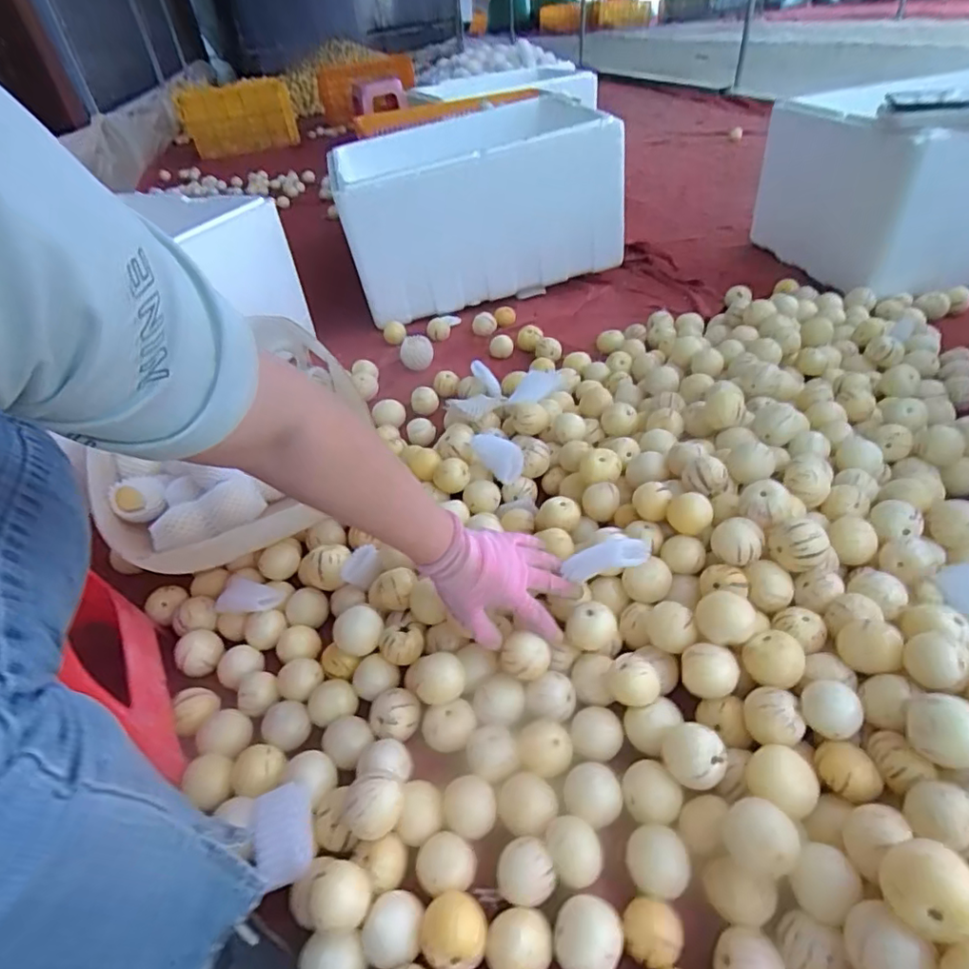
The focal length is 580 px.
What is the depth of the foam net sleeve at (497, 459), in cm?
79.0
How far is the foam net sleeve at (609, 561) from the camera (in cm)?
57.9
